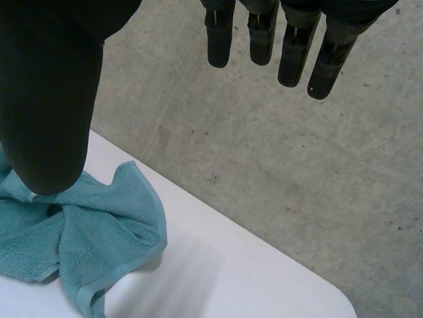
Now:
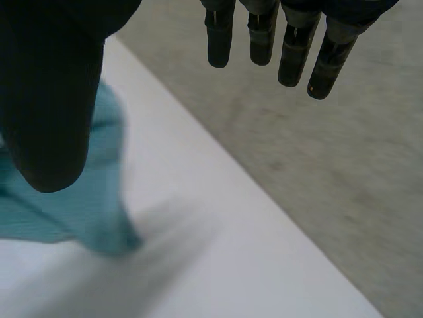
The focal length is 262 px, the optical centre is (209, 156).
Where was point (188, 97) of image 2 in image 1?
[115, 134]
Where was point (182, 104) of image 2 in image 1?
[111, 142]
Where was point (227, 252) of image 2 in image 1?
[183, 276]
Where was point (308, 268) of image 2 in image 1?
[264, 267]
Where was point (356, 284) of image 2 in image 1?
[310, 267]
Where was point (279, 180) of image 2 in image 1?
[220, 192]
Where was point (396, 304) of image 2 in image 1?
[345, 273]
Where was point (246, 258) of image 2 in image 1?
[204, 276]
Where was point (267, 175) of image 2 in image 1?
[208, 190]
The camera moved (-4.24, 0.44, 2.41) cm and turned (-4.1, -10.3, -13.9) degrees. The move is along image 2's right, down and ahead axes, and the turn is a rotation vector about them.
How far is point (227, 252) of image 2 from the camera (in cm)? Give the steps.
Match in image 1: (183, 276)
Lens distortion: small
With the camera's turn undone = (183, 276) rotated by (4.1, 10.3, 13.9) degrees = (205, 249)
Disparity in x = 205 - 227 = -22 px
Pixels from centre = 205 - 209 = -4 px
Depth = (focal length * move right - pixels from centre * move ahead) / disparity = (262 * (-4.24) - (-4) * 2.41) / (-22) = (-1110.88 - (-9.64)) / (-22) = -1101.24 / (-22) = 50.1 cm
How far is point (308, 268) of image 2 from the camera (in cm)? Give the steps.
Match in image 1: (264, 267)
Lens distortion: small
With the camera's turn undone = (264, 267) rotated by (4.1, 10.3, 13.9) degrees = (285, 266)
Disparity in x = 285 - 308 = -23 px
Pixels from centre = 285 - 209 = 76 px
Depth = (focal length * move right - pixels from centre * move ahead) / disparity = (262 * (-4.24) - 76 * 2.41) / (-23) = (-1110.88 - 183.16) / (-23) = -1294.04 / (-23) = 56.3 cm
